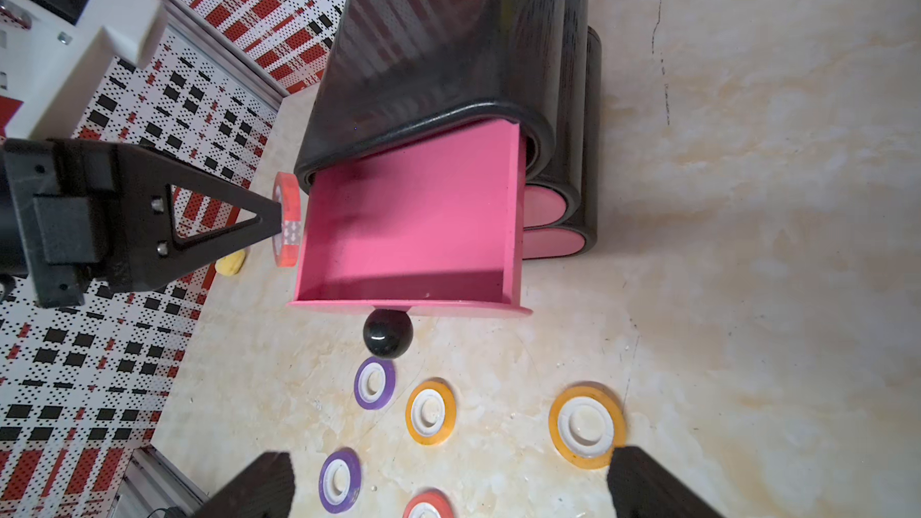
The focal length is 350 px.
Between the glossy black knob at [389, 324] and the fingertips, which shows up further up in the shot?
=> The glossy black knob at [389, 324].
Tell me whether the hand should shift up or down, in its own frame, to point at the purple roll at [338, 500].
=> Down.
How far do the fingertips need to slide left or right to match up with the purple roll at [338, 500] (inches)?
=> Left: 5 in.
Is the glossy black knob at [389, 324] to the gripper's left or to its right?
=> Left.
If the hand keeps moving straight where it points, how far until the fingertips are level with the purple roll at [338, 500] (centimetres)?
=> Around 17 cm.
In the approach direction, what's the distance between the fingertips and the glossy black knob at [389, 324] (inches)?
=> Around 4 in.
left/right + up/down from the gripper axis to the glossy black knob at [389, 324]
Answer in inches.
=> Left: 1 in, then down: 1 in.
